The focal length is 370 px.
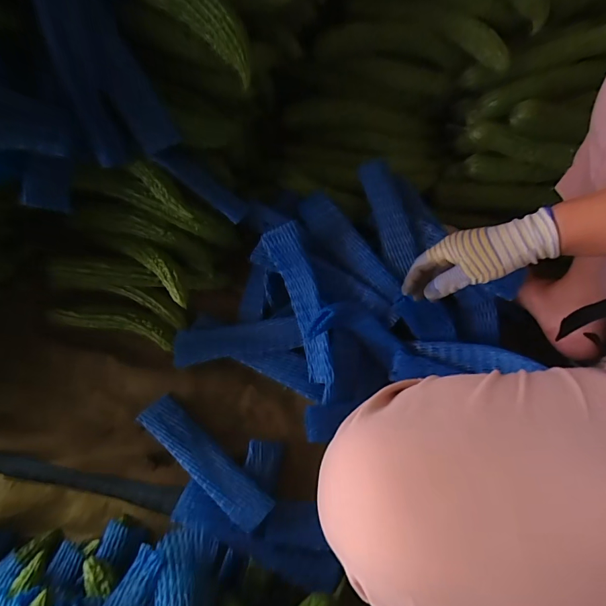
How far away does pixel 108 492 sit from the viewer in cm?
55.5

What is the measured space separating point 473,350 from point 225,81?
0.501 metres

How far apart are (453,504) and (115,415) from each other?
20.84 inches

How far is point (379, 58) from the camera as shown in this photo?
599 mm

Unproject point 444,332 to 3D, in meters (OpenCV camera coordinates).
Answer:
(0.211, 0.044, 0.558)

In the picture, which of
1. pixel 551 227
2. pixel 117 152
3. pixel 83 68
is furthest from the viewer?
pixel 117 152

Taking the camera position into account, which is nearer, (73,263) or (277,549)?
(277,549)

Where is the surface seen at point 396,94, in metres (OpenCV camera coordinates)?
(0.157, -0.352, 0.631)

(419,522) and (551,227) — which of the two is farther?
(551,227)

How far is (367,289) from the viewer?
55.5 centimetres

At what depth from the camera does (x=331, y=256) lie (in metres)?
0.556

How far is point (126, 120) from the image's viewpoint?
0.463 m

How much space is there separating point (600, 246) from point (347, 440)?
30.4 cm

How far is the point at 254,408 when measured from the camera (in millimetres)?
593

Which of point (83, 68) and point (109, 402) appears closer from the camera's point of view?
point (83, 68)

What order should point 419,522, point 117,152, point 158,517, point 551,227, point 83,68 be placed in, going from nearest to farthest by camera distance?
point 419,522 → point 551,227 → point 83,68 → point 117,152 → point 158,517

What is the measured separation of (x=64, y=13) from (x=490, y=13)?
54.8 cm

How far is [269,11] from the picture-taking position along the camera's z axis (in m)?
0.448

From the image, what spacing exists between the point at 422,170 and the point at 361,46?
0.707 ft

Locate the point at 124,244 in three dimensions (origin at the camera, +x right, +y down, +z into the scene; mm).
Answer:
(-278, -91, 582)

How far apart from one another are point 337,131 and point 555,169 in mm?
350

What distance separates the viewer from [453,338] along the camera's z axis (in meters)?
0.558

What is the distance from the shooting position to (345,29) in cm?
58.1
